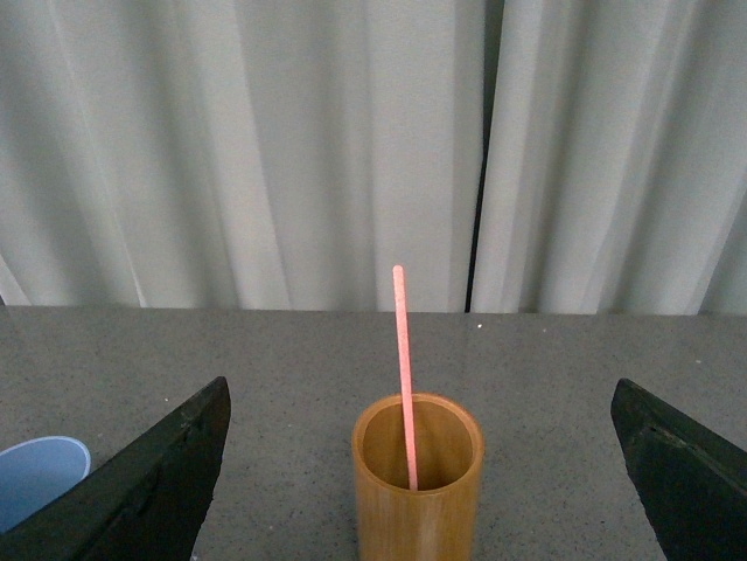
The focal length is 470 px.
Which piece, right or left, would the pinkish-red chopstick at <400, 303> land in if the picture were sliced top to bottom at a point between the blue cup at <40, 468> and the pinkish-red chopstick at <400, 303>?

right

Which side of the blue cup at <40, 468> is the midpoint between the pinkish-red chopstick at <400, 303> and the blue cup at <40, 468>, right or left?

right

Taking the top-left corner as the origin, which would have the minimum y pixel coordinate, the pinkish-red chopstick at <400, 303> or the blue cup at <40, 468>?

the pinkish-red chopstick

